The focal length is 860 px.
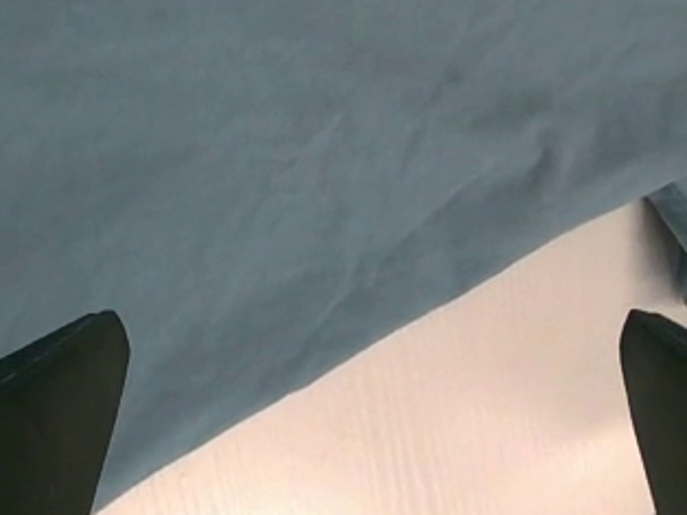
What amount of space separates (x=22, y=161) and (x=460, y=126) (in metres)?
0.160

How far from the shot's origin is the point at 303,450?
13.00 inches

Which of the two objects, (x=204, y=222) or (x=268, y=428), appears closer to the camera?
(x=204, y=222)

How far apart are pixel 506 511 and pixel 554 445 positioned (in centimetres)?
3.8

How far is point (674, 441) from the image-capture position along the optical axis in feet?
0.403

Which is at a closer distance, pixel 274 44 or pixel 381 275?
pixel 274 44

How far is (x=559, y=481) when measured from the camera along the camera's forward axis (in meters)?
0.416

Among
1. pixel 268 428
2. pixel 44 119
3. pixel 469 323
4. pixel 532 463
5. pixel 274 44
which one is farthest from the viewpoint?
pixel 532 463

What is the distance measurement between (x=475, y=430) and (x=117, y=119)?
0.208 metres

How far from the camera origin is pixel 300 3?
281mm

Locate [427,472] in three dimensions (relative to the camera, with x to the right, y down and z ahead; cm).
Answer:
(3.6, 9.1, 36.7)

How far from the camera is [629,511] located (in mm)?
453

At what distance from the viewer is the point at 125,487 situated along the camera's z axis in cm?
28.9

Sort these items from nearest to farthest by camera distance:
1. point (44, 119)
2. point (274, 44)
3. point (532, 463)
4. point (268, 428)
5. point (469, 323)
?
point (44, 119) < point (274, 44) < point (268, 428) < point (469, 323) < point (532, 463)

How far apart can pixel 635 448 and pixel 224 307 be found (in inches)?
10.08

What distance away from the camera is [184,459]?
30.5 cm

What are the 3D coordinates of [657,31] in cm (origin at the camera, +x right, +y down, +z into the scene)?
(14.0, -10.0, 37.3)

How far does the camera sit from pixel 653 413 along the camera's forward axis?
133mm

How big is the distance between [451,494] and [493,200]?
0.432ft

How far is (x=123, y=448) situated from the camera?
285 mm

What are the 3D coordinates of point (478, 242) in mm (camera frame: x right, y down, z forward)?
(55, -6, 347)

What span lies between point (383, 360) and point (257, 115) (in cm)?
11.3
